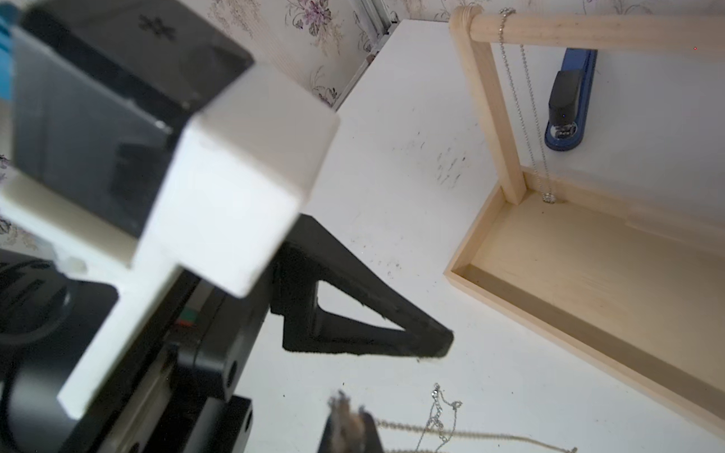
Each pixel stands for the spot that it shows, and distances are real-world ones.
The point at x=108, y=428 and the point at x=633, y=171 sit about 500 mm from each other.
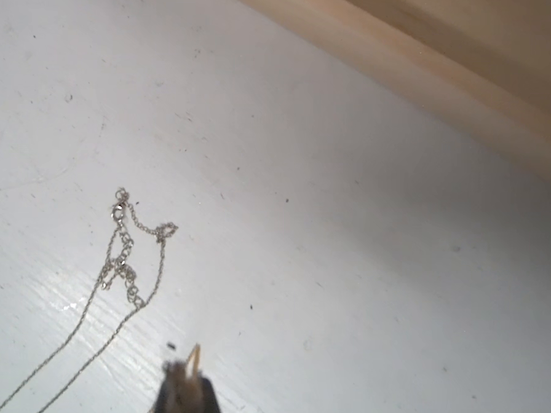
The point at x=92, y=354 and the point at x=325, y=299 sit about 111 mm from each other.
